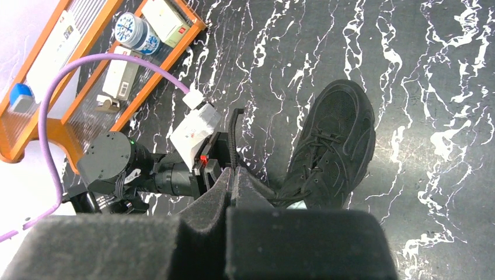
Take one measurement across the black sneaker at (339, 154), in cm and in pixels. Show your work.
Physical size ≈ 10.2 cm
Edge pixels: (300, 137), (367, 166)
Apparent size = √((367 - 300)² + (166 - 137)²) = 73 px
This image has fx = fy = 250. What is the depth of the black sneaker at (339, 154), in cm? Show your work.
Depth = focal length · physical size / apparent size = 250 · 10.2 / 73 = 34.9 cm
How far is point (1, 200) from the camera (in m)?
0.66
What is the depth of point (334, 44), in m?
0.41
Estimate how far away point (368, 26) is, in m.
0.39
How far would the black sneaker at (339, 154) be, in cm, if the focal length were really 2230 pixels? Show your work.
Depth = focal length · physical size / apparent size = 2230 · 10.2 / 73 = 311.6 cm
